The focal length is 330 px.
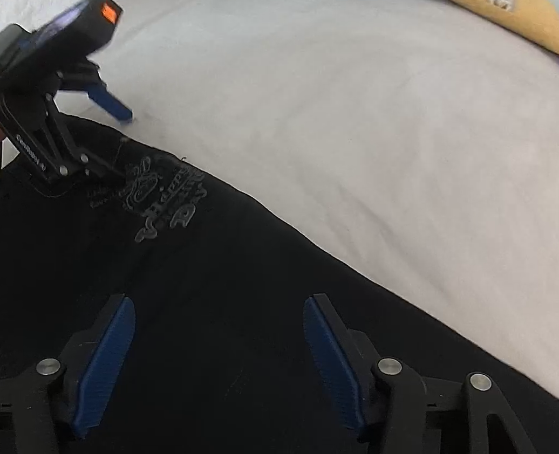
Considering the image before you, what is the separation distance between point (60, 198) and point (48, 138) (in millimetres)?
62

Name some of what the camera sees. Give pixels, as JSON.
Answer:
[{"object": "yellow pillow", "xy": [503, 2]}, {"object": "white bed", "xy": [335, 94]}]

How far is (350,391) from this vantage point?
0.258 feet

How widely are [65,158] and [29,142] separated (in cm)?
3.2

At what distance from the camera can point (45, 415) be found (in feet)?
0.172

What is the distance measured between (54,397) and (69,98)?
39.2cm

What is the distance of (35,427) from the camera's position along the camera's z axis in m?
0.049

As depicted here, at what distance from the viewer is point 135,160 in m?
0.251

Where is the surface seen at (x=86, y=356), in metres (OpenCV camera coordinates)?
(-0.051, 0.035, 0.076)

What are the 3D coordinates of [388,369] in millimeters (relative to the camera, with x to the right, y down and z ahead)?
(30, 37, 81)

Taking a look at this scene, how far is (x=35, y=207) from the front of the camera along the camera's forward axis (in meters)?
0.235

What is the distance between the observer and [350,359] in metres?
0.087

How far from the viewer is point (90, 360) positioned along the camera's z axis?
0.244 feet

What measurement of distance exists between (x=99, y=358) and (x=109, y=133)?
0.253m

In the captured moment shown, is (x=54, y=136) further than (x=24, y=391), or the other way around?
(x=54, y=136)

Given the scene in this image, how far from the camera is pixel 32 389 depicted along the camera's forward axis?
0.059 meters
